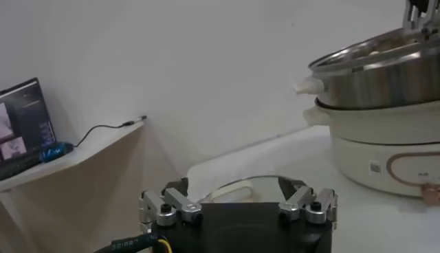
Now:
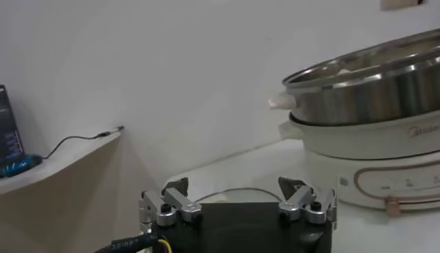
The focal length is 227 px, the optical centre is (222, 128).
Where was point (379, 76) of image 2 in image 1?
[417, 55]
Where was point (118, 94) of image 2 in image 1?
[141, 84]
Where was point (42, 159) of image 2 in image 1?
[73, 147]
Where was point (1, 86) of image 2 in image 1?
[34, 78]
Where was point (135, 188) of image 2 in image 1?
[158, 176]
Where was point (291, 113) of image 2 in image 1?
[318, 99]
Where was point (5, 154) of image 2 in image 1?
[40, 142]
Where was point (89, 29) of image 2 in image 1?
[112, 20]
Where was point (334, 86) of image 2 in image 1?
[365, 67]
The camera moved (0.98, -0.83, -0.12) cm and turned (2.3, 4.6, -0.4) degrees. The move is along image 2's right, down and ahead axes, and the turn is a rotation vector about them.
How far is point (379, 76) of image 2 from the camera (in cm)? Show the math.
Match in image 1: (417, 55)
Lens distortion: small
With the camera's turn undone = (417, 55) rotated by (-2.3, -4.6, 0.4) degrees = (386, 70)
Parallax in x = 386 - 379 = 7 px, too small to triangulate
Depth by eye ≈ 27.0 cm
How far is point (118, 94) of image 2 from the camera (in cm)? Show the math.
Match in image 1: (141, 84)
Lens distortion: small
With the camera's turn undone = (141, 84) rotated by (-2.3, -4.6, 0.4) degrees = (121, 91)
Parallax in x = 121 - 118 = 3 px, too small to triangulate
Depth by eye ≈ 72.3 cm
